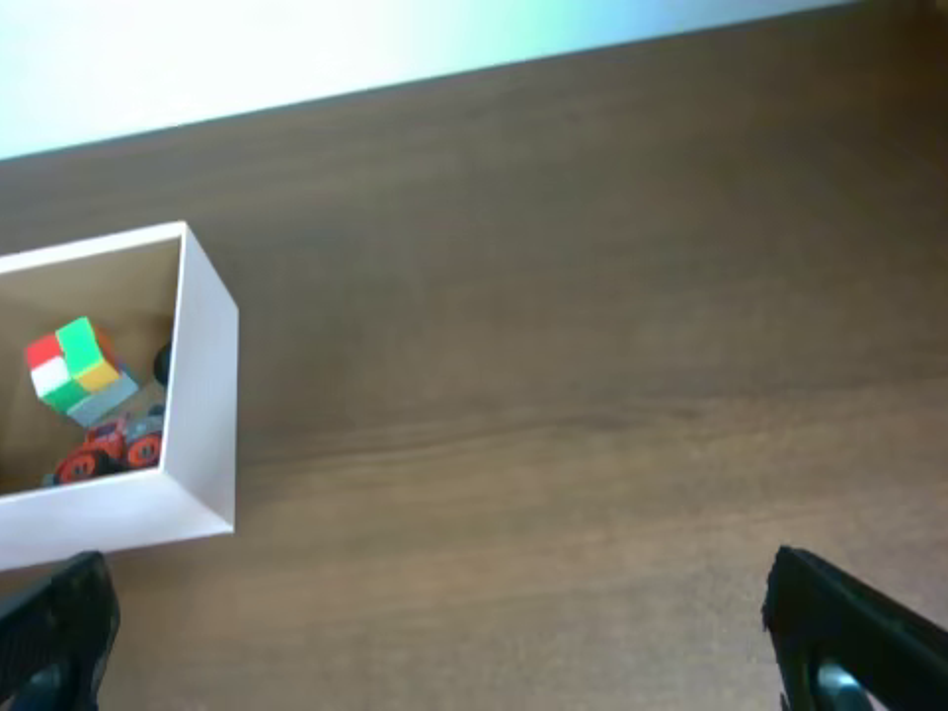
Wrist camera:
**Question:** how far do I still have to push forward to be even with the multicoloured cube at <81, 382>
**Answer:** around 32.8 cm

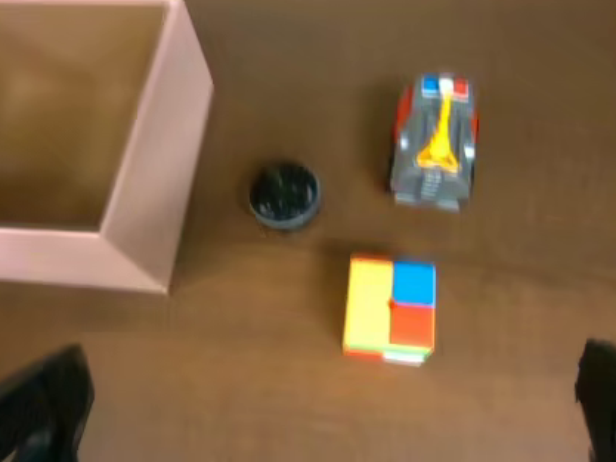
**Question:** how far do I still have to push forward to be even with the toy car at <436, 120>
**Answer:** around 21.9 cm

